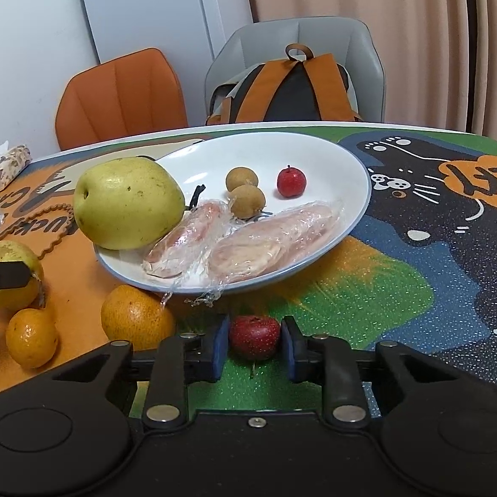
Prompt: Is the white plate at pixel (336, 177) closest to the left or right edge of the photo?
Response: right

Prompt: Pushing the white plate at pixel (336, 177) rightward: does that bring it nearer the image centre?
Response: no

